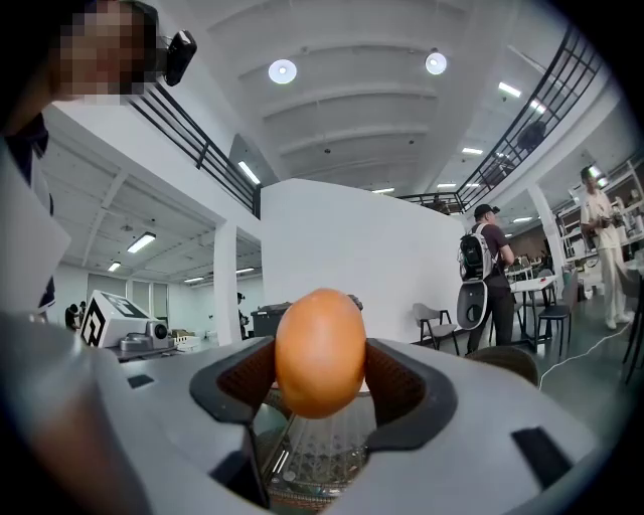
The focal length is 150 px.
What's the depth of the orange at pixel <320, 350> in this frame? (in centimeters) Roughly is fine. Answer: 7 centimeters
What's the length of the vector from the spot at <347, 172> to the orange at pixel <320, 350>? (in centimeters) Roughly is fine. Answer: 672 centimeters
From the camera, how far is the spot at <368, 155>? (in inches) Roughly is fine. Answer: 190 inches
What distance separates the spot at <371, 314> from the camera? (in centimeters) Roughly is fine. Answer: 225 centimeters
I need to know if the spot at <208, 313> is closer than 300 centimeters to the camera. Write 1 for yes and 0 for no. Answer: 0
